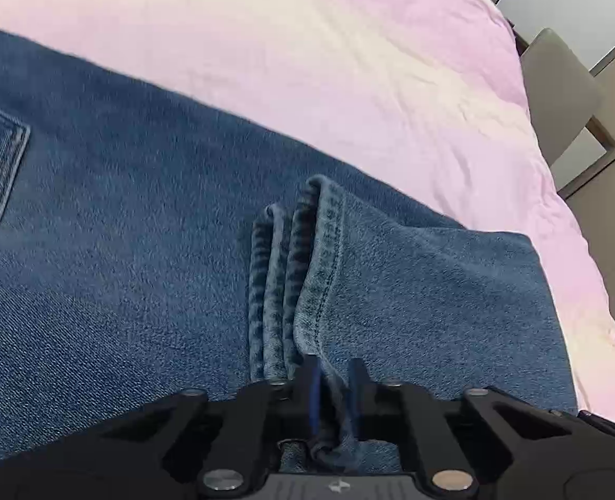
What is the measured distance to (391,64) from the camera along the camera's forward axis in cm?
50.4

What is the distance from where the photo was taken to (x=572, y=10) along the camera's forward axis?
1.11 m

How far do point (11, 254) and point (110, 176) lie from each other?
7.4cm

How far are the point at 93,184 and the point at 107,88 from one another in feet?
0.29

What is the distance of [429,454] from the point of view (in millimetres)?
65

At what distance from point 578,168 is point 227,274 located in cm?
181.4

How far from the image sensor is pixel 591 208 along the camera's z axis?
4.606ft

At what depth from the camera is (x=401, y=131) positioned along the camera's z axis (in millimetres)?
411

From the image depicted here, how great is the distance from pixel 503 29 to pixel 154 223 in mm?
1012

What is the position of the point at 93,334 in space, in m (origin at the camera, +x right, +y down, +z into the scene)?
(-0.093, 0.035, 0.147)

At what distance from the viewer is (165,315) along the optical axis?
0.553 ft

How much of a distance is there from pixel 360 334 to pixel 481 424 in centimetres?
11.5

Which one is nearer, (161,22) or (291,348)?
(291,348)

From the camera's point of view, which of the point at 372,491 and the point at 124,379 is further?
the point at 124,379

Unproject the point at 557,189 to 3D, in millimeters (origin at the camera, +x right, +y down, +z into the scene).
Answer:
(1181, -307, 1563)

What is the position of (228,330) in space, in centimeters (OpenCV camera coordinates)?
(-3.9, 3.8, 18.3)

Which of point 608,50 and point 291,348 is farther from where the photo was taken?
point 608,50

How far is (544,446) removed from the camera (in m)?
0.06

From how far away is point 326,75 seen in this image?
0.39m

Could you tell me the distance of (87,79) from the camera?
0.22 metres

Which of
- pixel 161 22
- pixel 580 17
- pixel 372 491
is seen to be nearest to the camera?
pixel 372 491

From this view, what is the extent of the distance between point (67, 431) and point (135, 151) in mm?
161

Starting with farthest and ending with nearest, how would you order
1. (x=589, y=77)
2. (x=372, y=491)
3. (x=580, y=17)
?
(x=580, y=17) → (x=589, y=77) → (x=372, y=491)
